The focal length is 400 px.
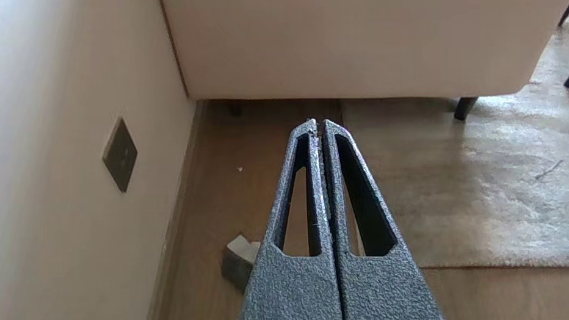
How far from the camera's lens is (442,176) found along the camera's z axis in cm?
100.2

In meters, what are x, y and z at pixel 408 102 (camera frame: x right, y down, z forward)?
(0.367, -0.169, 1.174)

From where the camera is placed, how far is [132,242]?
25.16 inches

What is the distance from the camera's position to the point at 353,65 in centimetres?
91.3

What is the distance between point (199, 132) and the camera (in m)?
1.067

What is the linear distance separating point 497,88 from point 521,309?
50.5 cm

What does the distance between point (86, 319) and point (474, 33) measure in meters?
0.878

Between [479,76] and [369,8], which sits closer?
[369,8]

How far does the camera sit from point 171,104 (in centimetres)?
86.2

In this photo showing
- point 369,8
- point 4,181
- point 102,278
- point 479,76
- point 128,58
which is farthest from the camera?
point 479,76

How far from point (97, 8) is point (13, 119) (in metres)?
0.231

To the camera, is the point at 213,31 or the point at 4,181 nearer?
the point at 4,181

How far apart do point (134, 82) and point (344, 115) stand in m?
0.643

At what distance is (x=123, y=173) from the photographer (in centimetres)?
60.3

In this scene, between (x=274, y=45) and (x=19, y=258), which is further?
(x=274, y=45)

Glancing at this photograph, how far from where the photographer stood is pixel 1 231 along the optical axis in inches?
13.81

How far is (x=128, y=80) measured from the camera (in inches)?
24.98

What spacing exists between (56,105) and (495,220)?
2.971ft

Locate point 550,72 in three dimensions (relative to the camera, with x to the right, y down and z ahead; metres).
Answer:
(0.850, -0.277, 1.256)

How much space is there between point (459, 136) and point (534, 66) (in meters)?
0.250

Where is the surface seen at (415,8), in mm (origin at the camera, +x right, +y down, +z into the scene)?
(266, -307, 804)

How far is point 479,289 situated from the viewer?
2.704 feet

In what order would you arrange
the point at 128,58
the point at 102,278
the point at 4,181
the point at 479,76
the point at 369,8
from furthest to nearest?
the point at 479,76
the point at 369,8
the point at 128,58
the point at 102,278
the point at 4,181
